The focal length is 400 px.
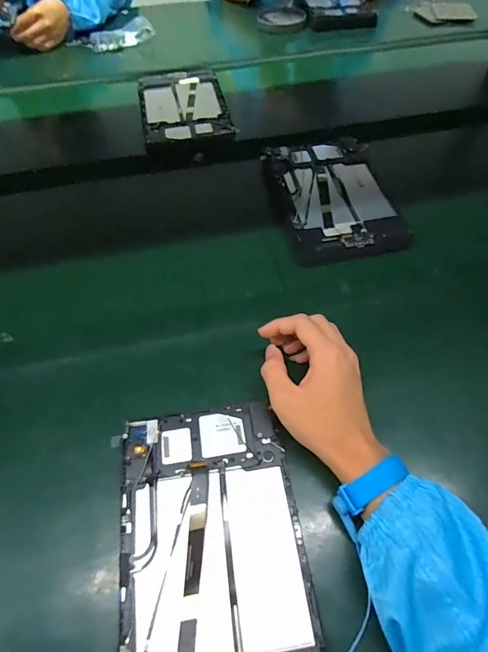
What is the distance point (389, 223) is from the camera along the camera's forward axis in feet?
1.752

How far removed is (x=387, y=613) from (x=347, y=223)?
0.431 metres

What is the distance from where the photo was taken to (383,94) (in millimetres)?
1105

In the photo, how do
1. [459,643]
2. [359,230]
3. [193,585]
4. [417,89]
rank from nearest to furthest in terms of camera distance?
[459,643] → [193,585] → [359,230] → [417,89]

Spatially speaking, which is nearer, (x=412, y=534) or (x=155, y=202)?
(x=412, y=534)

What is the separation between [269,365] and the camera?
0.374 metres

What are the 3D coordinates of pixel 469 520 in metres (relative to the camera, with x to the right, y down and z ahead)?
(0.172, 0.149, 0.303)

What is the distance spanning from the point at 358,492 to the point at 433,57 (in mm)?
1156

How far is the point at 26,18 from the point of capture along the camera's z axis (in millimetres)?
878

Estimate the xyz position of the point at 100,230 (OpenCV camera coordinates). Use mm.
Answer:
(-234, -156, 648)

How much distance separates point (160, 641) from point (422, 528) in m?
0.213

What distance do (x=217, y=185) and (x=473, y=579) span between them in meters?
0.604

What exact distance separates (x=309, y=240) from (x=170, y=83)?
499 millimetres

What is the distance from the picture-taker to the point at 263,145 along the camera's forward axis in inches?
25.17

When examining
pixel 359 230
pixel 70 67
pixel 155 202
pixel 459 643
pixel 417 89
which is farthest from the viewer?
pixel 417 89

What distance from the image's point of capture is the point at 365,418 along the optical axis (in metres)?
0.345

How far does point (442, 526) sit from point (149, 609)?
0.233m

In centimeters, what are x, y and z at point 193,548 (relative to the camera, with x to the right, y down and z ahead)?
(-4.2, 18.3, 32.6)

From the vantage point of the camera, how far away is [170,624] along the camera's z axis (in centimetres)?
30.4

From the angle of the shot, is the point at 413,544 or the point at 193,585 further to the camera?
the point at 193,585

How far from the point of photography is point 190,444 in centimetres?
38.2

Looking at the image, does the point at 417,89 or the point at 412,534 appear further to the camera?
the point at 417,89

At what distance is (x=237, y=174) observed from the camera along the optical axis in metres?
0.658
